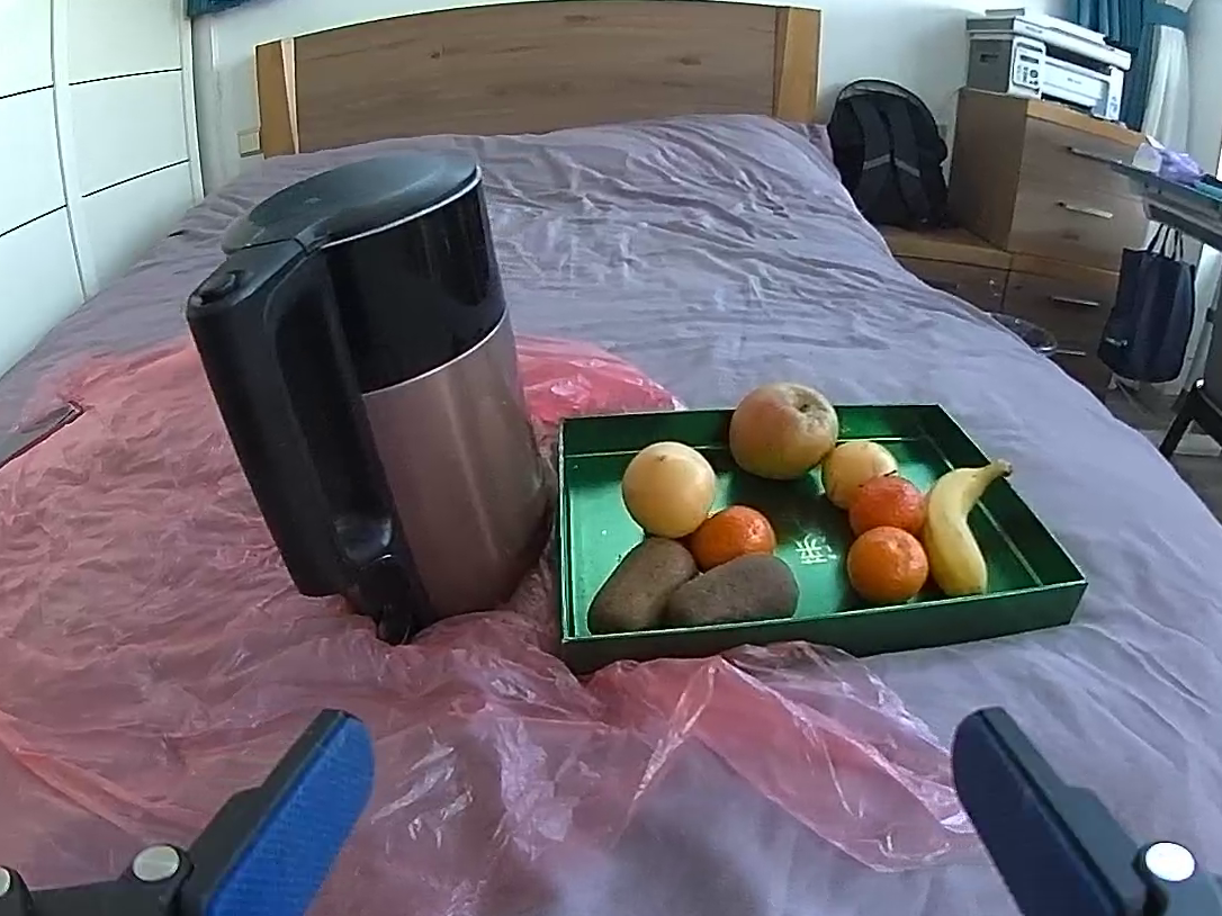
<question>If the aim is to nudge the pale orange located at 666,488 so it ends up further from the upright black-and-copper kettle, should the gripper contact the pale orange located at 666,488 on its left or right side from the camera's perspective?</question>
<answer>left</answer>
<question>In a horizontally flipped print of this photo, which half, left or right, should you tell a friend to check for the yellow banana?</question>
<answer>left</answer>
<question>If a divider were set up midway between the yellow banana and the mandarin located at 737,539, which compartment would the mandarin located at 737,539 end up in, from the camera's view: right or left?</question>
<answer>left</answer>
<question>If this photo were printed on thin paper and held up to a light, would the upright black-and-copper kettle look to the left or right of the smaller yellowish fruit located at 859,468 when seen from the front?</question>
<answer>left</answer>
